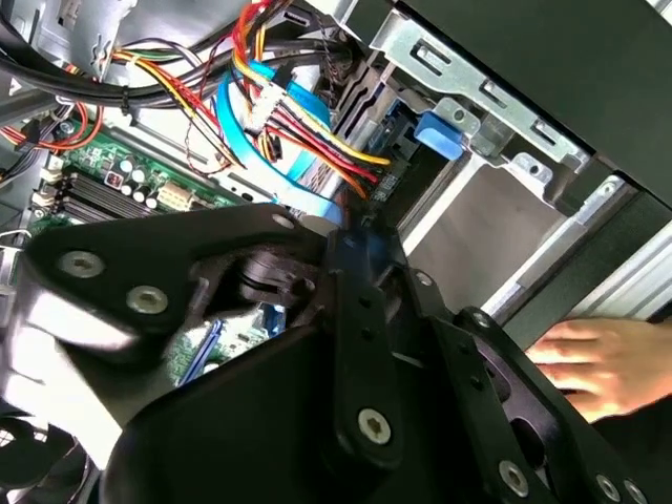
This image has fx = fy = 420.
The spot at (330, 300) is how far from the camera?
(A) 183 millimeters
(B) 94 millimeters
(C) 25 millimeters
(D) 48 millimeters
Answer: B
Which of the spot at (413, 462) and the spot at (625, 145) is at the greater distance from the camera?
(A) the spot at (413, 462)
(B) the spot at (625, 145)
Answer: B
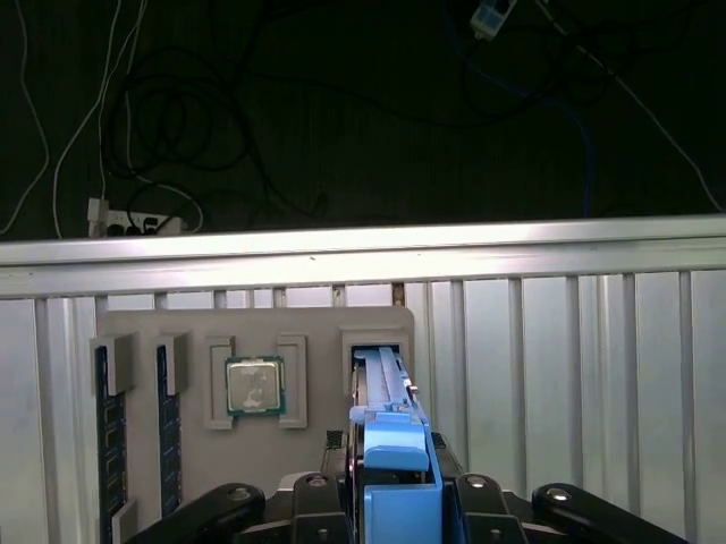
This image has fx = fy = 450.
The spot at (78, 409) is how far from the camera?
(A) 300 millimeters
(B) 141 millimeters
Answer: A
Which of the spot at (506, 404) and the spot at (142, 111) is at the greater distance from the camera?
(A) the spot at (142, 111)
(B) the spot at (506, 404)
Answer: A
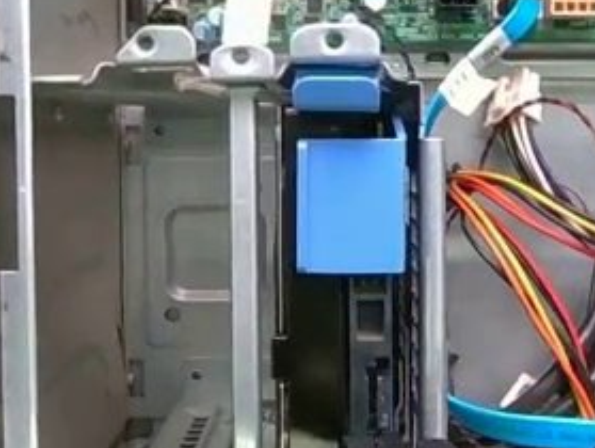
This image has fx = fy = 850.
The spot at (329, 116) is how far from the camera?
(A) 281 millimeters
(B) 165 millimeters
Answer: B
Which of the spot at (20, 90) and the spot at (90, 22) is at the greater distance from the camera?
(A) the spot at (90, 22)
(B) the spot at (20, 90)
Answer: A
